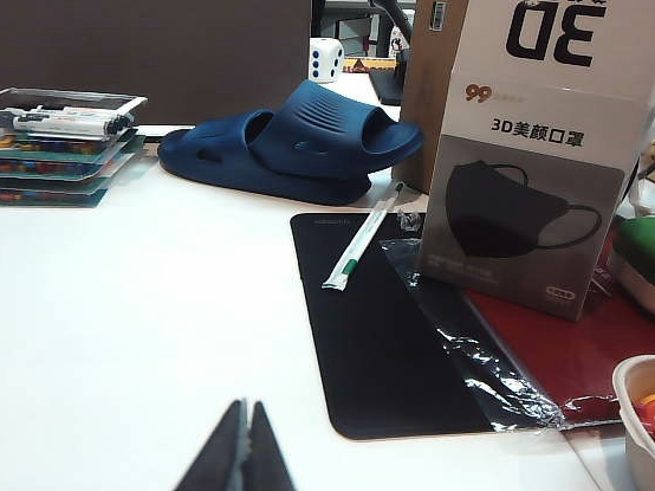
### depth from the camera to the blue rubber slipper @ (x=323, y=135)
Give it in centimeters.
About 56.4 centimeters

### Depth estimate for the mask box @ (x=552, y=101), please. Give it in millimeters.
About 351 millimeters

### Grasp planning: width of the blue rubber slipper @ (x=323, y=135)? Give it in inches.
About 3.7 inches

